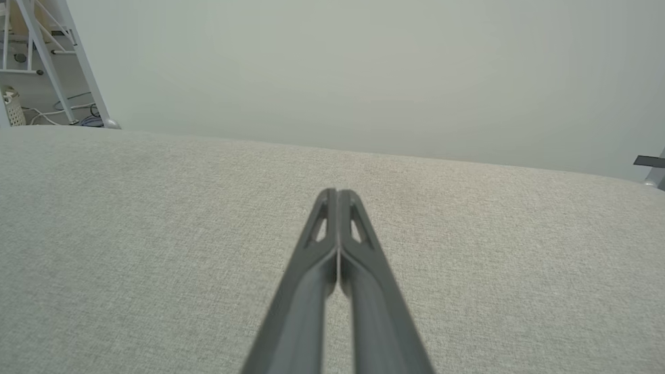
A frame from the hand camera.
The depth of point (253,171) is 39.6 cm.
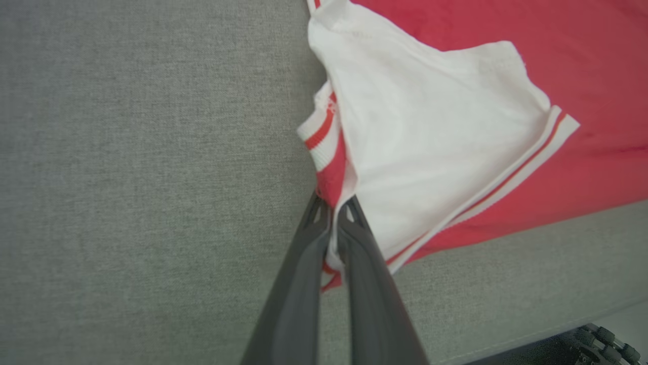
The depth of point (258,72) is 13.9 cm.
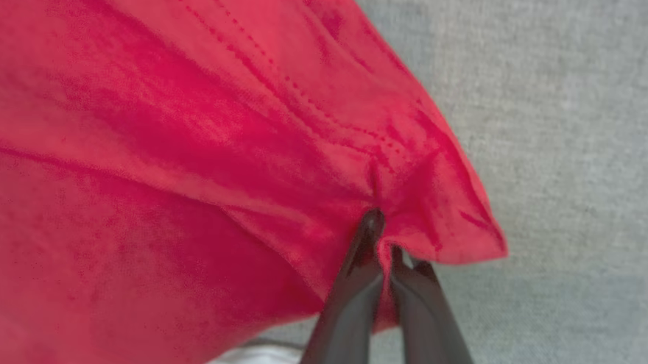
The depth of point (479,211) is 9.4 cm.
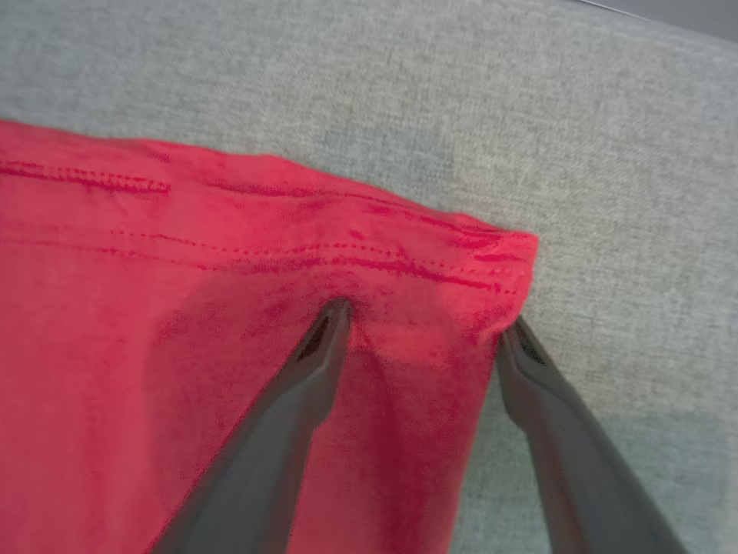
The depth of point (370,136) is 11.6 cm.
